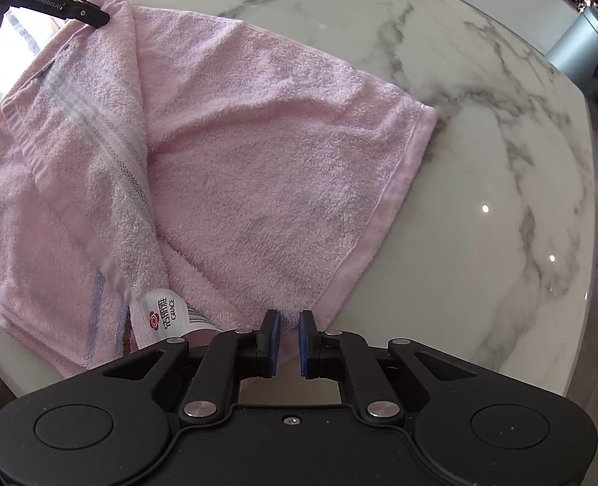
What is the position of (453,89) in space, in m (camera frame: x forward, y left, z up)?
(0.222, -0.134, 0.133)

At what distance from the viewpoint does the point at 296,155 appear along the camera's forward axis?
0.632 feet

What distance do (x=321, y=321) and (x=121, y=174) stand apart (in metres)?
0.141

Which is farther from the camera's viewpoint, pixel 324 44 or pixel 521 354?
pixel 324 44

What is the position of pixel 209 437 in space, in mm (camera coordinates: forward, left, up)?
(48, 17, -36)

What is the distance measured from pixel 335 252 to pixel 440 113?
0.144m

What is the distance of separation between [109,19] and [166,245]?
0.261 m

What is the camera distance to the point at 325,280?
0.179 metres

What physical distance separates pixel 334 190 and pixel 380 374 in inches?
5.27

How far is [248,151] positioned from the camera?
0.191 meters

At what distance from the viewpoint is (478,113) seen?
21.8 cm

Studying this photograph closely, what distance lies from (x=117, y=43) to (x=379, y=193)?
260 mm

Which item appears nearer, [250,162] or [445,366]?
[445,366]

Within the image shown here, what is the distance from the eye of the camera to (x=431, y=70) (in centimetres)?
22.6

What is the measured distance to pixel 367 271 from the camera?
182mm

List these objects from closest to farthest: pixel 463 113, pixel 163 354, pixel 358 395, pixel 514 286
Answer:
pixel 358 395, pixel 163 354, pixel 514 286, pixel 463 113

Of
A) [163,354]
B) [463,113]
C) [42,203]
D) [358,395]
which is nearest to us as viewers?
[358,395]

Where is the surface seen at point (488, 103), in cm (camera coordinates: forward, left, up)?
(22.3, -17.1, 12.5)

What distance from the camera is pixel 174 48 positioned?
20.7 centimetres

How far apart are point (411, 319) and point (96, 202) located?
197 millimetres

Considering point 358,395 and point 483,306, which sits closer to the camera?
point 358,395

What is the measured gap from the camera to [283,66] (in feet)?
0.678

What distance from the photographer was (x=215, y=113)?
187mm
